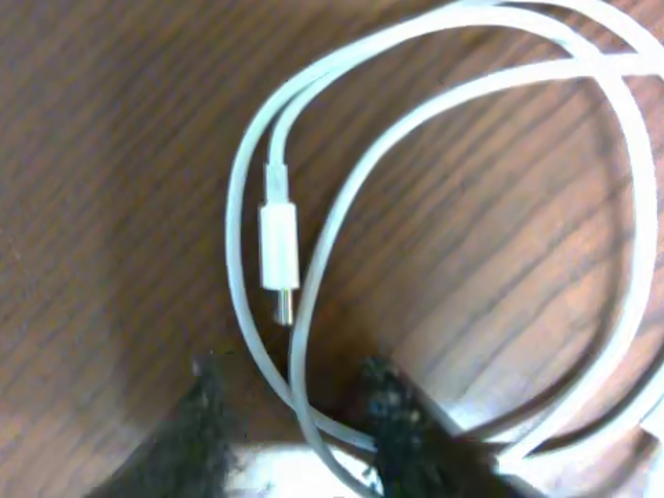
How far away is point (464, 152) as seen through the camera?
0.10 meters

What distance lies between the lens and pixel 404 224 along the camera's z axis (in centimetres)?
9.7

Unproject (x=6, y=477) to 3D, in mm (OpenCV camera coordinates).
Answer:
(-76, 53, 96)

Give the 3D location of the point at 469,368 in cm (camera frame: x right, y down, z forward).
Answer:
(3.0, 2.6, 10.1)

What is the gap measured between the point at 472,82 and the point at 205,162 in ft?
0.19

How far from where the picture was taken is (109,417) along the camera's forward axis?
0.10 metres

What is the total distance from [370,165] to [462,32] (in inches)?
1.29

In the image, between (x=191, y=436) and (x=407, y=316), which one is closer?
(x=191, y=436)

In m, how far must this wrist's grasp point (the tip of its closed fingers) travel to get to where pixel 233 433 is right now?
0.01

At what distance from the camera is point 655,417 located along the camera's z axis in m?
0.10

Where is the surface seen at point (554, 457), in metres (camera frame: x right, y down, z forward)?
(0.048, 0.046, 0.103)

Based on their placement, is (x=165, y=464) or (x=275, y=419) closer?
(x=165, y=464)

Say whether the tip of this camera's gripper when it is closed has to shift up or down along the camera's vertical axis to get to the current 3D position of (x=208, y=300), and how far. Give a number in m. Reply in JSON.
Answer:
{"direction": "up", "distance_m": 0.023}

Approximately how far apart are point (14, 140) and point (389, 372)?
0.310 ft

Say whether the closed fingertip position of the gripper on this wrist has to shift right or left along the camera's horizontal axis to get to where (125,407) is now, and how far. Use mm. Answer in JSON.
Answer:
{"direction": "left", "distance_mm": 36}

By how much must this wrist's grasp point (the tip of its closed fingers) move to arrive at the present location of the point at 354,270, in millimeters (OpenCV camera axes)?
(15, -30, 2)

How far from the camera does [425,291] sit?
99 millimetres

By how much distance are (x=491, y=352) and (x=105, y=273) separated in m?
0.09

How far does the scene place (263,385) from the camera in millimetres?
97

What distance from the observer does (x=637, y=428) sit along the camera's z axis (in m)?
0.10

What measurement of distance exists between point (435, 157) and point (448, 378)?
0.05 meters

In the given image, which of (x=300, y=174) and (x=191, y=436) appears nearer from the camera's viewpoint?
(x=191, y=436)

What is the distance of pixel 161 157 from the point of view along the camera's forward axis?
9.1 cm

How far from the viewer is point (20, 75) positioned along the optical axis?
0.09 metres

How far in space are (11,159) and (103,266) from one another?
1.20 inches
